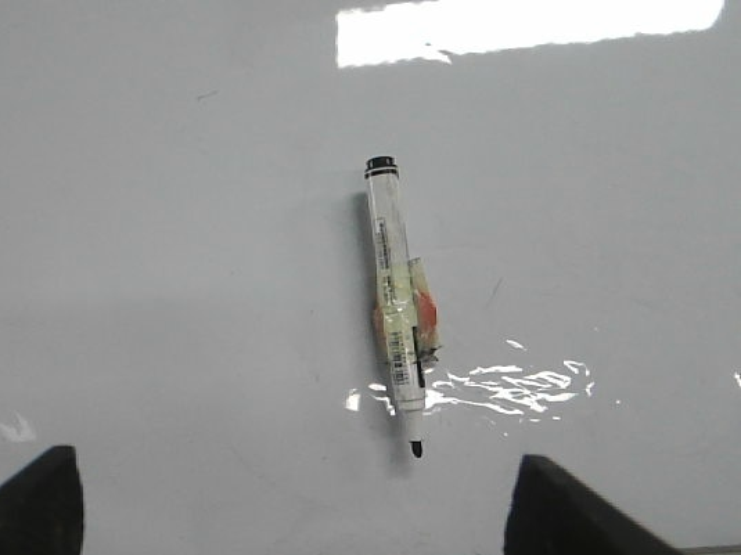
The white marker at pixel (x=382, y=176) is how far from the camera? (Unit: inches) approx. 12 in
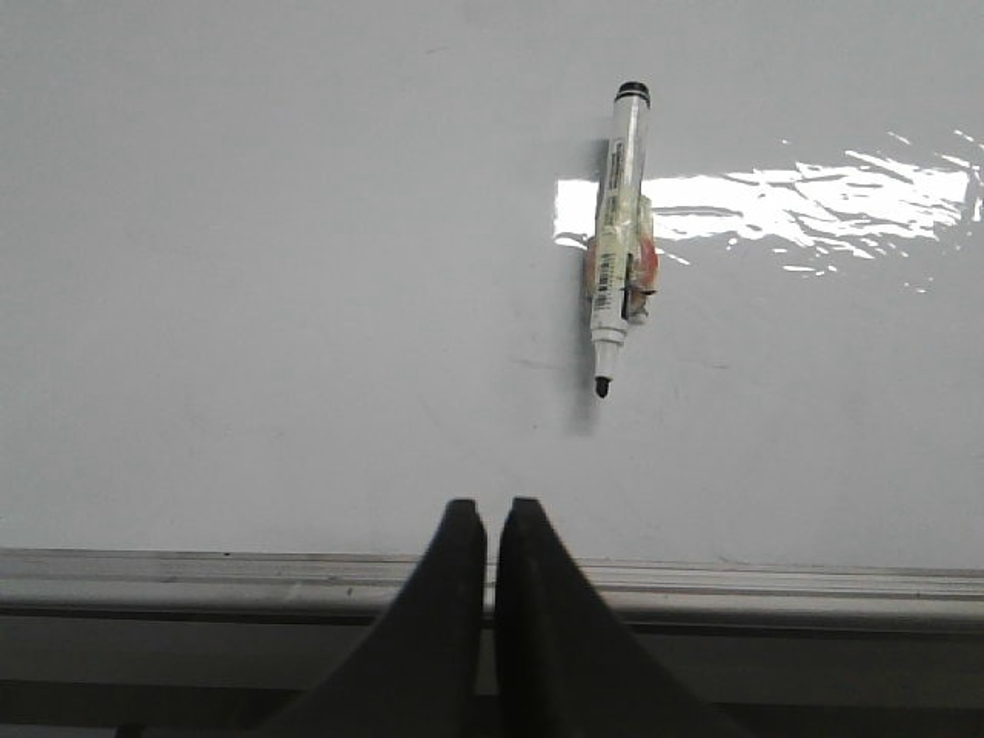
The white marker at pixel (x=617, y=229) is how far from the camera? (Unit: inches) approx. 12 in
